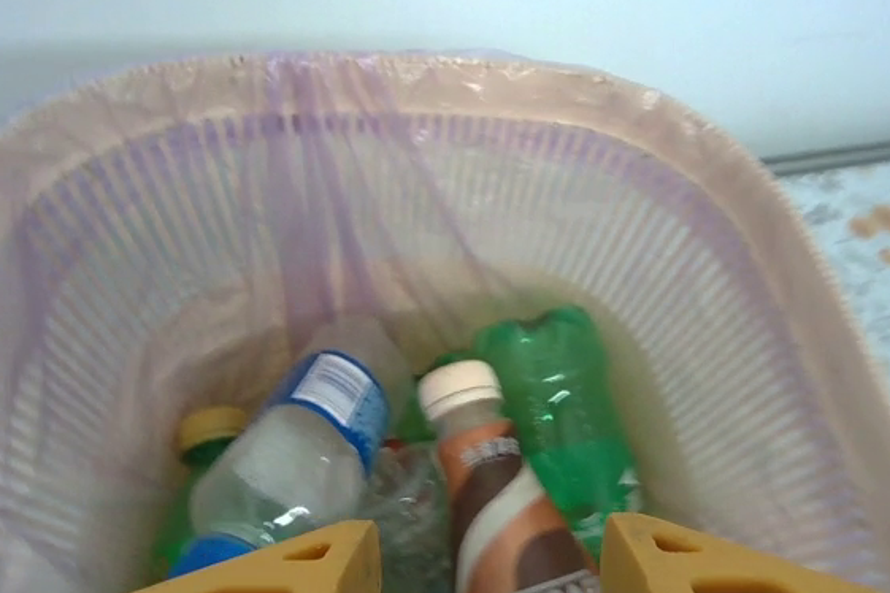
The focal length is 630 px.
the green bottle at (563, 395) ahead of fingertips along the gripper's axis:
6.4in
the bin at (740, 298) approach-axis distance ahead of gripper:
5.0in
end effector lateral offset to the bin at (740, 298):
right: 3.4in
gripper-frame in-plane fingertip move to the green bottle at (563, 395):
right: 1.3in / down: 3.0in
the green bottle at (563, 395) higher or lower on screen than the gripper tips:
higher
